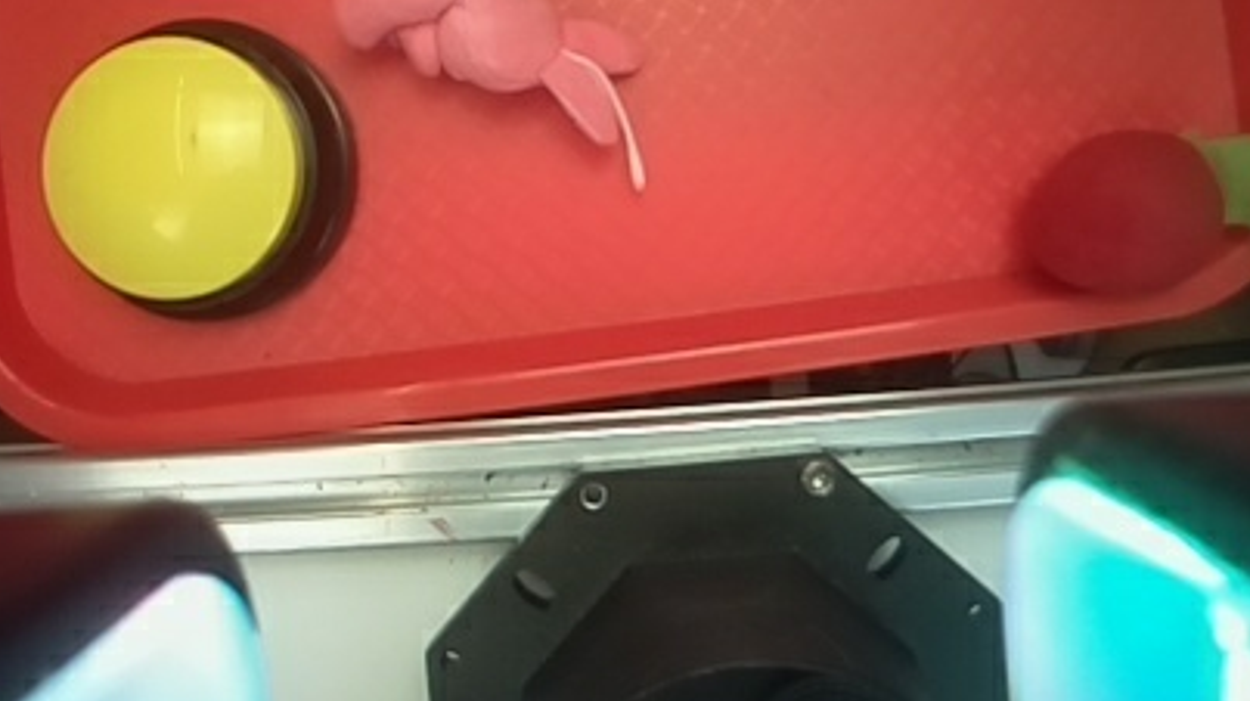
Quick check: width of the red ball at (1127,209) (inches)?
Maybe 2.1 inches.

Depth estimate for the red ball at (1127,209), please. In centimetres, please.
Somewhere near 27.4 centimetres.

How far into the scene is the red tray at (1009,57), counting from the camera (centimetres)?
30.4 centimetres.

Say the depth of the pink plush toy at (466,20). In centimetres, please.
It's 27.1 centimetres away.

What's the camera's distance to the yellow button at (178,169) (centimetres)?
The camera is 25.9 centimetres from the yellow button at (178,169).

